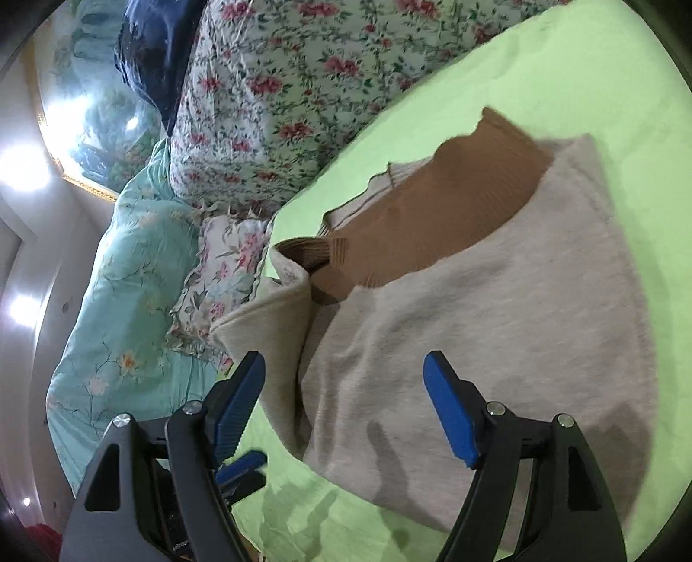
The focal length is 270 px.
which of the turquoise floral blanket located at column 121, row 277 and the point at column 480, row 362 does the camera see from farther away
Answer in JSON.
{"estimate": "turquoise floral blanket located at column 121, row 277"}

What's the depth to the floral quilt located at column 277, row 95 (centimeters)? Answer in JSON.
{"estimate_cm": 31.3}

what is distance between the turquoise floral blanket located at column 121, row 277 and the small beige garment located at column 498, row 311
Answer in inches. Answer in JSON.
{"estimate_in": 29.7}

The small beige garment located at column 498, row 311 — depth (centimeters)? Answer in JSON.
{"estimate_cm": 14.1}

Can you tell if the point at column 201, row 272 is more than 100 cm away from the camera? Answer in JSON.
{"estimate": false}

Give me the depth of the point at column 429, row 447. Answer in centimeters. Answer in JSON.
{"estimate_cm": 13.6}

